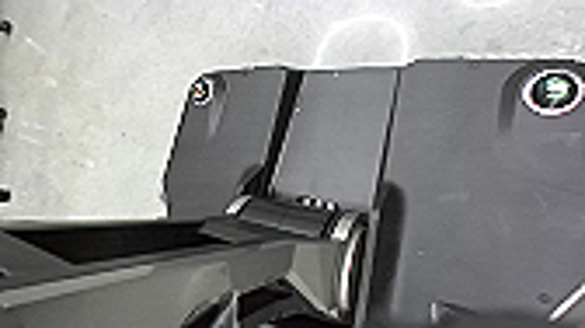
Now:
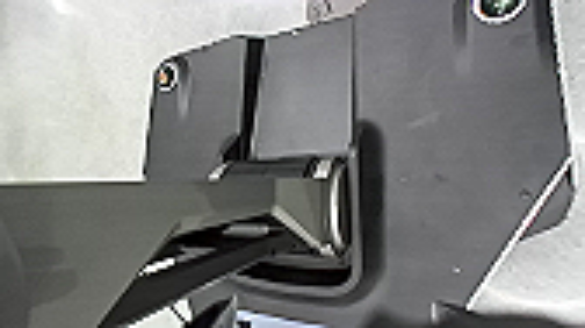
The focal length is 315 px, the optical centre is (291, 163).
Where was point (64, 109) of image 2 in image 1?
[98, 93]
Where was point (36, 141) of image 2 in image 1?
[66, 117]
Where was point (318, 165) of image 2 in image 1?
[339, 222]
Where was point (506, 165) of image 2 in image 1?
[531, 264]
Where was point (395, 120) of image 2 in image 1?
[423, 189]
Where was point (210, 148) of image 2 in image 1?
[232, 174]
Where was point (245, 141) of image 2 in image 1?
[267, 174]
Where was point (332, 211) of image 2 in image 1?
[343, 274]
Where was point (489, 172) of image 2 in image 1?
[512, 267]
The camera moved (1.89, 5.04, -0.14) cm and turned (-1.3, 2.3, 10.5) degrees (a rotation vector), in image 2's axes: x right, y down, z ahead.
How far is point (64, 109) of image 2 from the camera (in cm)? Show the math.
In image 1: (98, 93)
Lens distortion: small
Corrected for the turn = (98, 93) rotated by (1.3, -2.3, -10.5) degrees = (69, 122)
Shift in y = 122 - 109 = 13 px
Pixels from centre = 122 - 163 = -41 px
Depth = (focal length * move down - pixels from centre * move ahead) / shift = (315 * 5.04 - (-41) * (-0.14)) / 13 = (1587.6 - 5.74) / 13 = 1581.86 / 13 = 121.7 cm
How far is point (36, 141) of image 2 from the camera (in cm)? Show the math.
In image 1: (66, 117)
Lens distortion: small
Corrected for the turn = (66, 117) rotated by (1.3, -2.3, -10.5) degrees = (40, 153)
Shift in y = 153 - 141 = 12 px
Pixels from centre = 153 - 163 = -10 px
Depth = (focal length * move down - pixels from centre * move ahead) / shift = (315 * 5.04 - (-10) * (-0.14)) / 12 = (1587.6 - 1.4) / 12 = 1586.2 / 12 = 132.2 cm
